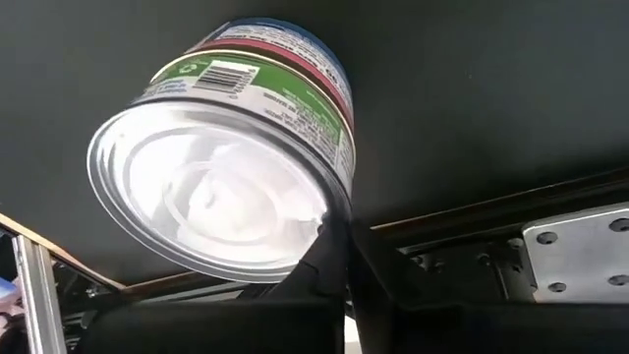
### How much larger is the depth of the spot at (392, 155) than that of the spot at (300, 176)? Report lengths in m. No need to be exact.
~0.08 metres

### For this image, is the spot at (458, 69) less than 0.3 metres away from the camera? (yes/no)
yes

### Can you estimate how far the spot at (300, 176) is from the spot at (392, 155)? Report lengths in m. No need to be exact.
~0.09 metres

